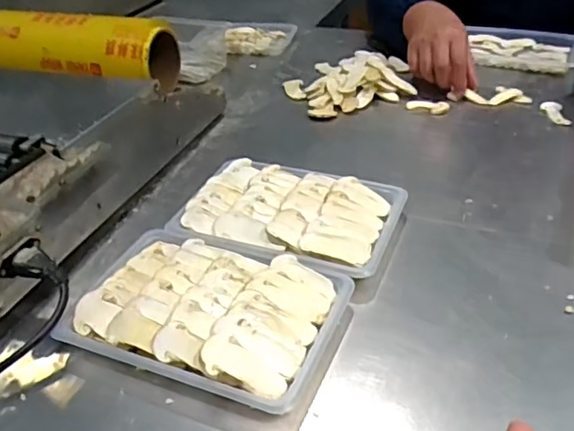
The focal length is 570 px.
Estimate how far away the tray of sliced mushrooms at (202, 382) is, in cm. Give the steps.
Edges: (69, 297), (313, 380)
Real size ≈ 21.3 cm
Size in pixels = √((313 - 69)² + (380 - 297)²) = 258 px
Distance from the camera = focal length · real size / size in pixels = 570 · 21.3 / 258 = 47.1 cm
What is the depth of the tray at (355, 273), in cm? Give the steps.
Edges: (177, 210), (381, 259)
Real size ≈ 20.9 cm
Size in pixels = √((381 - 177)² + (259 - 210)²) = 210 px
Distance from the camera = focal length · real size / size in pixels = 570 · 20.9 / 210 = 56.7 cm
